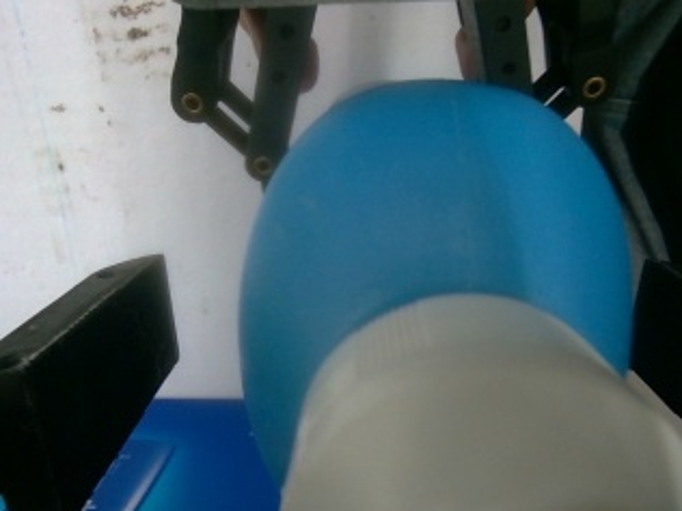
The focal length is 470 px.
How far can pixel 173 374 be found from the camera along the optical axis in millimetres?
306

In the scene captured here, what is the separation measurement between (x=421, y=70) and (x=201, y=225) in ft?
0.50

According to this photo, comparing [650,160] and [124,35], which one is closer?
[124,35]

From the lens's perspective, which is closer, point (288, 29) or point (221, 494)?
point (288, 29)

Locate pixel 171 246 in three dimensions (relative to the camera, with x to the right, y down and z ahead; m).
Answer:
(-0.101, -0.005, 0.281)

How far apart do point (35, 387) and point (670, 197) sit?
396mm

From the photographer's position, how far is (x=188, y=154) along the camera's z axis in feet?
0.87

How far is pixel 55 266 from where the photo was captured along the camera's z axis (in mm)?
286

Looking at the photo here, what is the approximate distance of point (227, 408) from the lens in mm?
300

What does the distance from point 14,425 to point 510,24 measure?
0.12 metres

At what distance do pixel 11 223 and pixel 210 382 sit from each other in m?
0.15

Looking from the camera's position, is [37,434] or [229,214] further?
[229,214]

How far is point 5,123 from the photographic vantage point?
0.859ft

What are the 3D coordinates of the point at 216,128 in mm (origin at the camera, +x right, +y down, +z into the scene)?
(-33, -34, 126)

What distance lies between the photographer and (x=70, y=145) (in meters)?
0.27

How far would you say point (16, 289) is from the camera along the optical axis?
0.29 m

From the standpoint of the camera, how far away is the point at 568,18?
10.1cm

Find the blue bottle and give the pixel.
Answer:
(434, 246)
